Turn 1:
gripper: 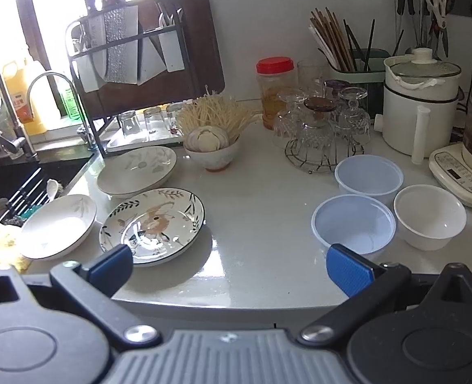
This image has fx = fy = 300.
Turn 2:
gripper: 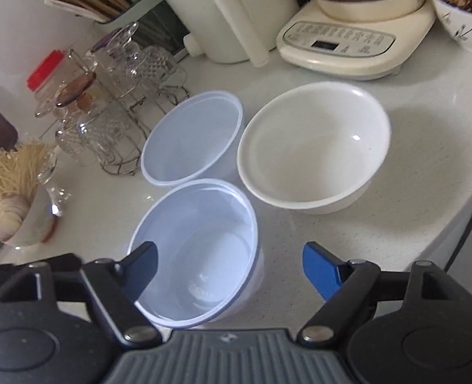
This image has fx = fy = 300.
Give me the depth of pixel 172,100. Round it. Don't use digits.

Forty-one centimetres

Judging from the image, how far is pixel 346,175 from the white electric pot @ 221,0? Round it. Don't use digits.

Twenty-two centimetres

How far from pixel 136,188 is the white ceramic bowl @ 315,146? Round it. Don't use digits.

Twenty-two centimetres

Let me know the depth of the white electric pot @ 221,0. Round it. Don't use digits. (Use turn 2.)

Twenty-seven centimetres

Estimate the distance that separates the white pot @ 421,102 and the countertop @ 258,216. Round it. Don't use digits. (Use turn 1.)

Thirty-eight centimetres

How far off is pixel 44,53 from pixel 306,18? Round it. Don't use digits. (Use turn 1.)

Ninety-one centimetres

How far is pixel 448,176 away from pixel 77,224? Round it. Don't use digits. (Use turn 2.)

Forty-four centimetres

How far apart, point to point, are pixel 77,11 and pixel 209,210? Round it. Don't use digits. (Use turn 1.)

Eighty-one centimetres

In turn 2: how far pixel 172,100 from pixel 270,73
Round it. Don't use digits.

Fifteen centimetres

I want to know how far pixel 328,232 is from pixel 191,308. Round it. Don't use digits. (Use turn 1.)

Twenty-two centimetres

